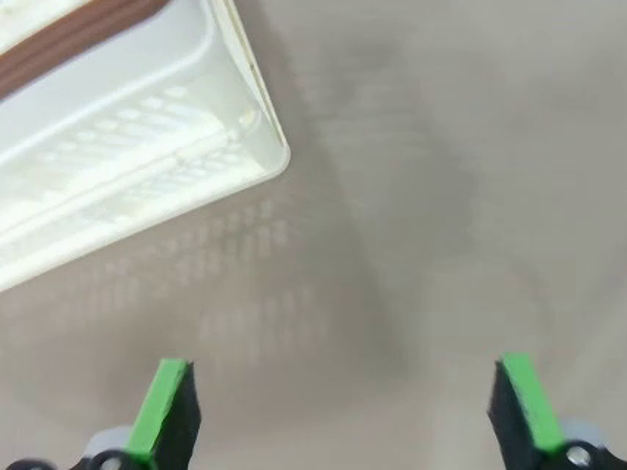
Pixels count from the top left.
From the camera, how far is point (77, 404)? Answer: 13.4 in
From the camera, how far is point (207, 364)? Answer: 13.1 in
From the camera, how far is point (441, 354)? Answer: 12.3 in
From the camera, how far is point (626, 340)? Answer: 11.7 in
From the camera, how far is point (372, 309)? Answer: 12.7 in
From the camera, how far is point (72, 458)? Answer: 13.3 in
